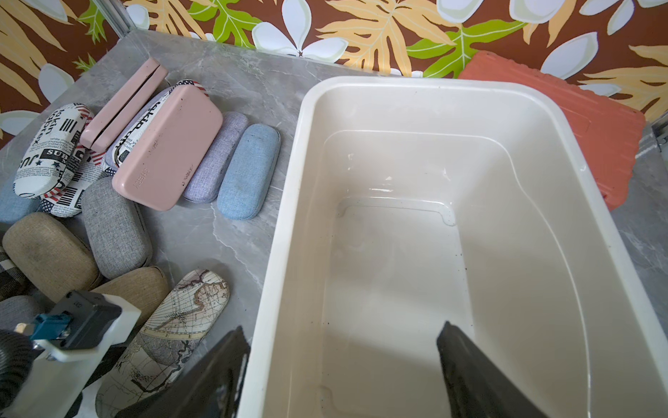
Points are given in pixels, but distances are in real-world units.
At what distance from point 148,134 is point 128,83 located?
0.134 m

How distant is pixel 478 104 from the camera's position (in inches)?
8.81

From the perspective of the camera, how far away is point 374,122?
9.70 inches

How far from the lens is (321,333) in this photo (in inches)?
11.24

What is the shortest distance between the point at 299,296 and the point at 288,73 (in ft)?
1.504

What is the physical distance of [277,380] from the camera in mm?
150

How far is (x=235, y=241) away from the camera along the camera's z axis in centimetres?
35.1

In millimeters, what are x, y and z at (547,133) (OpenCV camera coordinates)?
(185, -61, 206)

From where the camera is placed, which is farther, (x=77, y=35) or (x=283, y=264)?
(x=77, y=35)

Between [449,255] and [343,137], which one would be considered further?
[449,255]

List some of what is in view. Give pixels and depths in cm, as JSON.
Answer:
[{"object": "tub", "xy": [421, 83], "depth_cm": 21.3}]

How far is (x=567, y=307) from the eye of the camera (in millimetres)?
180

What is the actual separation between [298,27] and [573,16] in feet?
1.556

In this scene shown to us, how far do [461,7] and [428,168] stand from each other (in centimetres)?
30.6

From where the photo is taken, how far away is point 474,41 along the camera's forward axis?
0.432 metres

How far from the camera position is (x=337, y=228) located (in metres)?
0.345

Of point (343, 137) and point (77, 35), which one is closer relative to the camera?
point (343, 137)

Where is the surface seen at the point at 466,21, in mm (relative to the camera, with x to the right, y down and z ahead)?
(229, -302, 412)
